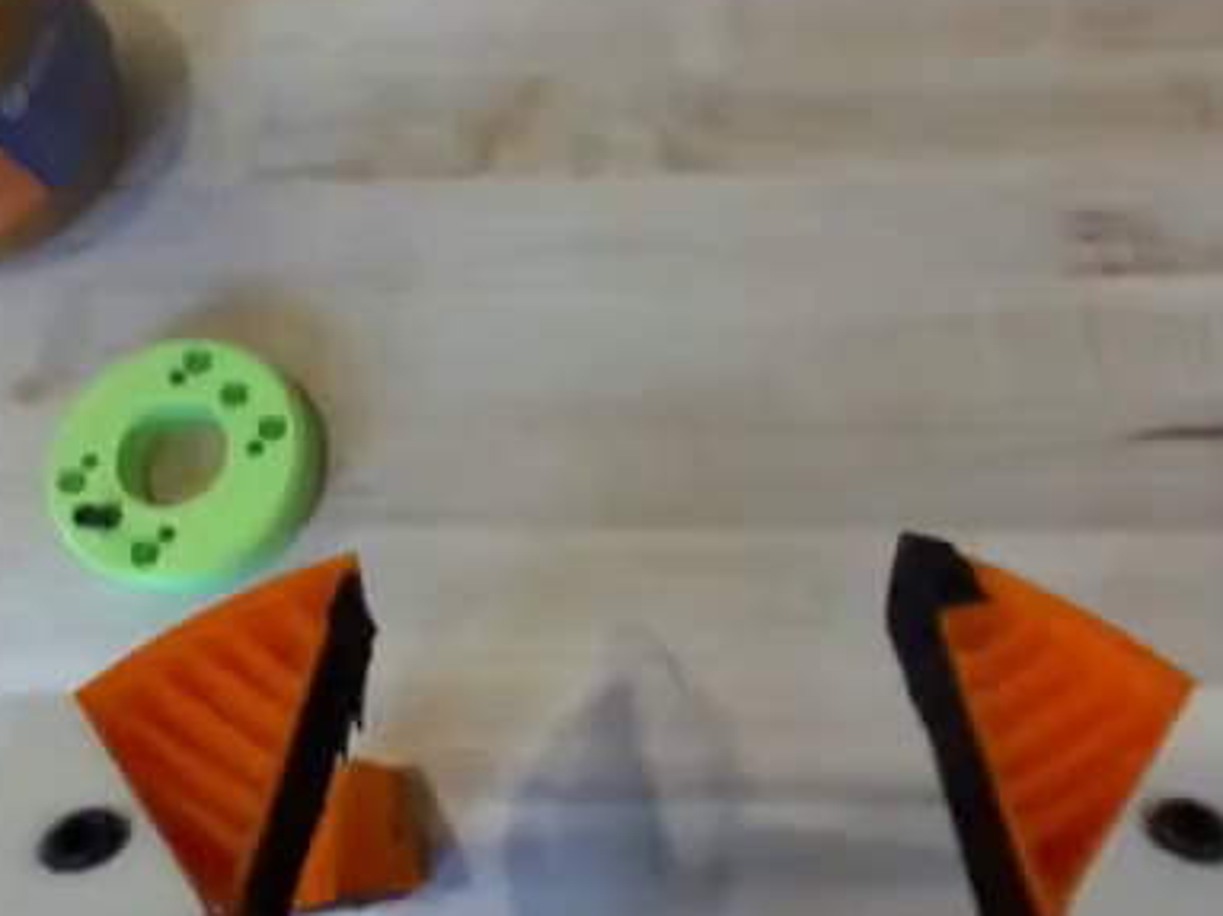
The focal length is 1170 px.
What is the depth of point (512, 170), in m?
0.44
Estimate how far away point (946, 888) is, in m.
0.36
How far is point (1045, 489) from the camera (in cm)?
38.9
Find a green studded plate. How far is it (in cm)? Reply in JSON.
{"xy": [189, 384], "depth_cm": 40.4}
